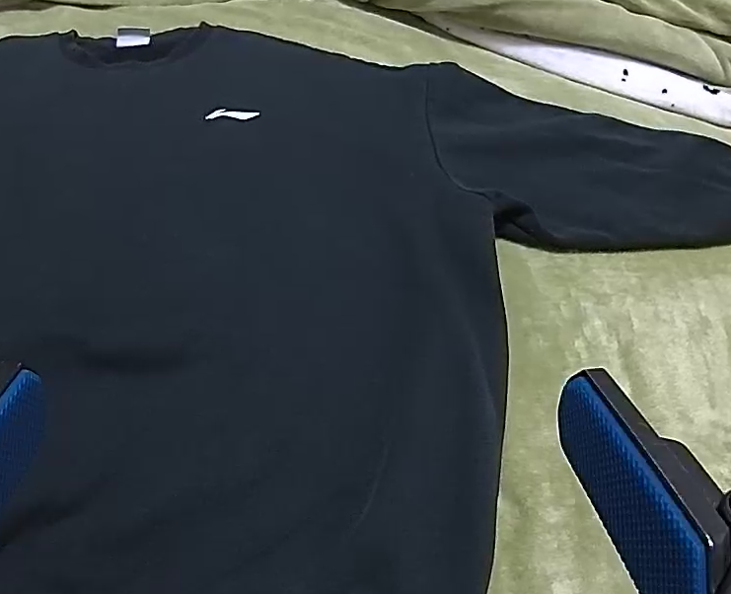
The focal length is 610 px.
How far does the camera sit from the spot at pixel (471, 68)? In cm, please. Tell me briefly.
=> Roughly 63 cm from the viewpoint.
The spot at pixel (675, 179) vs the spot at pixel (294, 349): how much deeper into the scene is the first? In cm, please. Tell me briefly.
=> About 16 cm.
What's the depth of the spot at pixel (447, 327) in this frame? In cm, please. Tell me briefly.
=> Roughly 35 cm.
